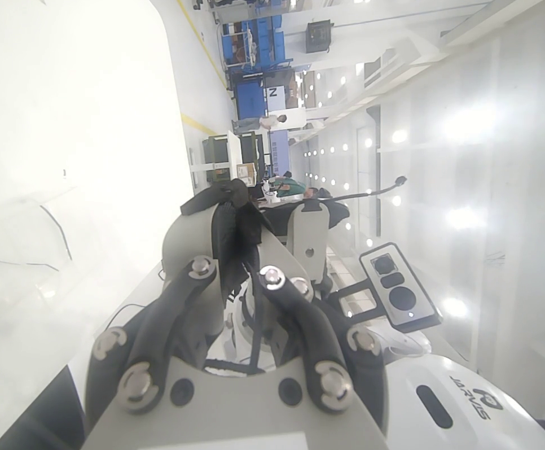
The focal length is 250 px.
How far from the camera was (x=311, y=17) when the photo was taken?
4794 mm

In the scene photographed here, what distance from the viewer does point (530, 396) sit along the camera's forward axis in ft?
12.623

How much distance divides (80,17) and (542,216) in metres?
4.751

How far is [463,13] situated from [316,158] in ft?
11.959

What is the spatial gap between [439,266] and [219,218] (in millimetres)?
5595

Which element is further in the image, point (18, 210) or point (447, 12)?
point (447, 12)

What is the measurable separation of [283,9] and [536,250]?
569.0cm

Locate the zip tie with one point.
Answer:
(375, 191)

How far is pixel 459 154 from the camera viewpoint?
4316 millimetres

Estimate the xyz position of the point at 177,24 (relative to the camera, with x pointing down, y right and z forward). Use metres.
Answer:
(-2.359, -1.126, 2.720)

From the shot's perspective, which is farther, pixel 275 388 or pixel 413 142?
pixel 413 142

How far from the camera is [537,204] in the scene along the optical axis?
3.518 metres

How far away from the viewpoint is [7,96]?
0.698 feet

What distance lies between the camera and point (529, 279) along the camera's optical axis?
3708mm

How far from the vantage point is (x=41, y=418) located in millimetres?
554

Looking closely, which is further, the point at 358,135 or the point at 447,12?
the point at 358,135

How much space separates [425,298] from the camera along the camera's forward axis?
0.678ft

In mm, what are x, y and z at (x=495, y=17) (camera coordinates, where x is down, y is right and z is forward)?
(-2729, 2875, 3532)
